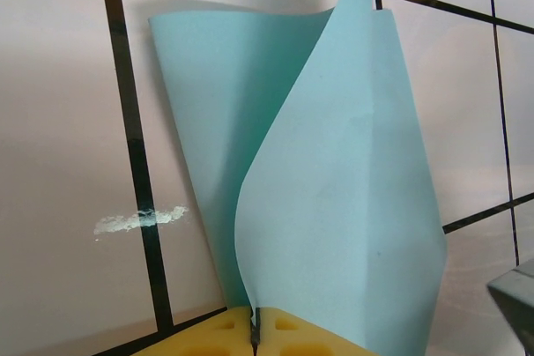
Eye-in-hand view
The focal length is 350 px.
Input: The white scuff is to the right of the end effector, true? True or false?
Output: false
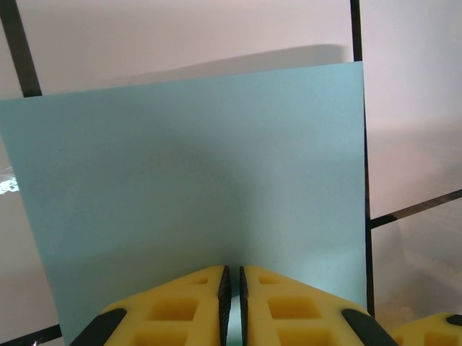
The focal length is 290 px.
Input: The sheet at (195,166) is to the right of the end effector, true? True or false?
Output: false
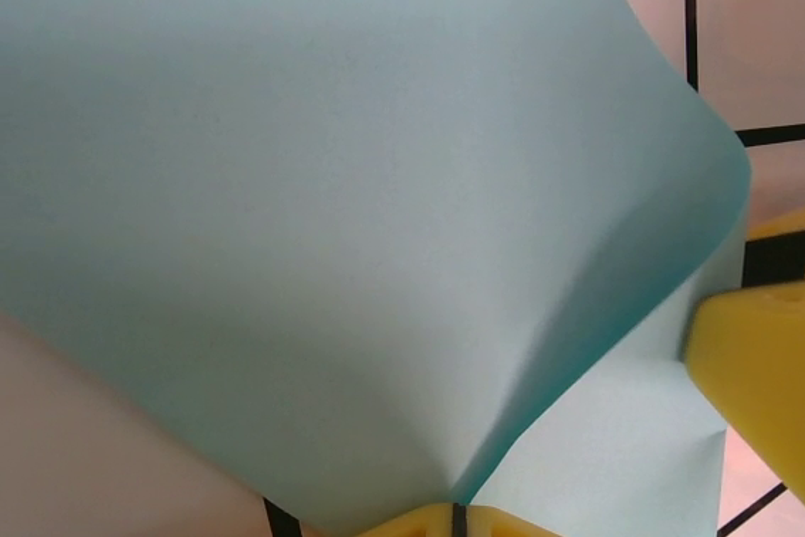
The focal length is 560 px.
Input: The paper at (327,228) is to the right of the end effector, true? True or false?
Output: false
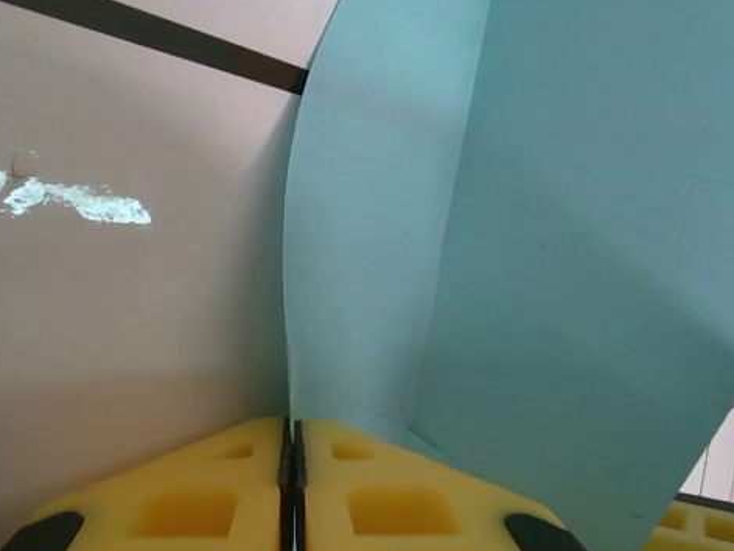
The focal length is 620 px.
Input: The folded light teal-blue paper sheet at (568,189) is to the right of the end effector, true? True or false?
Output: true
